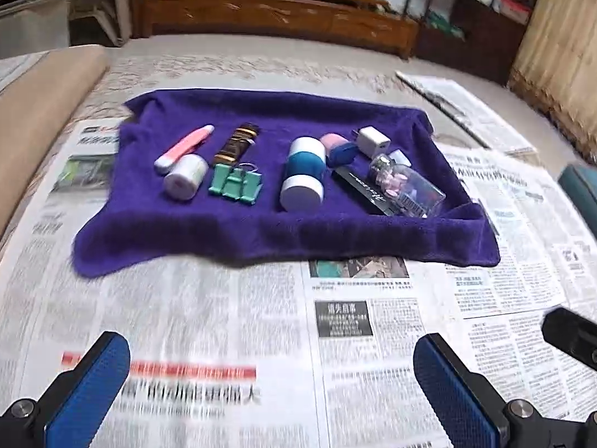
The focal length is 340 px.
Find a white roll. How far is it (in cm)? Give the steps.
Location: (185, 177)
Endpoints: (173, 198), (197, 154)
Apparent size = sqrt((197 - 173)^2 + (198 - 154)^2) = 50 px
Actual size ≈ 4.4 cm
Distance from the camera = focal length * actual size / apparent size = 340 * 4.4 / 50 = 29.9 cm
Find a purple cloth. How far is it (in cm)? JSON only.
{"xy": [139, 225], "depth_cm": 23.9}
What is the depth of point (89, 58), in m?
0.432
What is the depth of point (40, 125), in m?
0.316
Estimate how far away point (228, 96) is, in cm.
37.7
